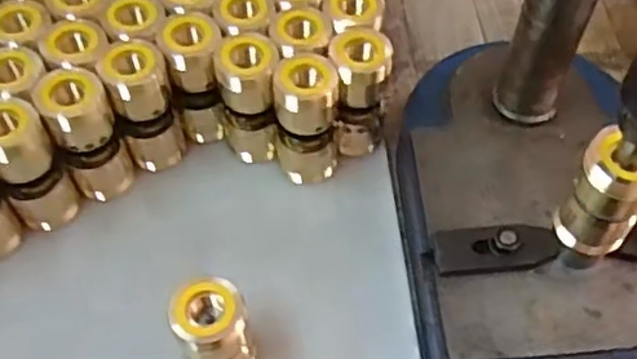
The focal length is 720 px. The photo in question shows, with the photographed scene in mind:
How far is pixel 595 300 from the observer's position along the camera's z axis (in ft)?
1.388

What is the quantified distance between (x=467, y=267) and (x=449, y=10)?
284 millimetres

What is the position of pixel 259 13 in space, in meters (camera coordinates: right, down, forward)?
(-0.039, -0.110, 0.500)

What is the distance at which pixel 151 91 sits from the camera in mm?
475

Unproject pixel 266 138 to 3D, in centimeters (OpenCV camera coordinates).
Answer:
(-3.6, -2.9, 53.2)

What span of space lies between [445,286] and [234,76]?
189mm

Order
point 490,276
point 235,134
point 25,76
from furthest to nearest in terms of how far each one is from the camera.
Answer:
1. point 235,134
2. point 25,76
3. point 490,276

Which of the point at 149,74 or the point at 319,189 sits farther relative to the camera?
the point at 319,189

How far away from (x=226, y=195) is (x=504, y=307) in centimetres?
21.3

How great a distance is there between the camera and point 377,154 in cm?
53.5

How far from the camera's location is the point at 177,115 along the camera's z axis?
20.58 inches

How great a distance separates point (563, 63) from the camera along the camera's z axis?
467 mm

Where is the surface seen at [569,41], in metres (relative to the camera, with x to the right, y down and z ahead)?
(0.156, -0.085, 0.448)

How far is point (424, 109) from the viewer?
0.507 metres

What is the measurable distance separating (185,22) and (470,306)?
0.255 m

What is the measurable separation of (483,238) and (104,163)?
0.834 ft

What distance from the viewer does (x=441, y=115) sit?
0.502 metres

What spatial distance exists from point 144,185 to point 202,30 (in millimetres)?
119

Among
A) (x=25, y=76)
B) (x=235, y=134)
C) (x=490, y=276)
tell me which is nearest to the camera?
(x=490, y=276)

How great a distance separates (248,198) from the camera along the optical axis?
0.521m

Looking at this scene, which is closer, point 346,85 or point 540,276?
point 540,276

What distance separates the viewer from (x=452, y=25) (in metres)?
0.624
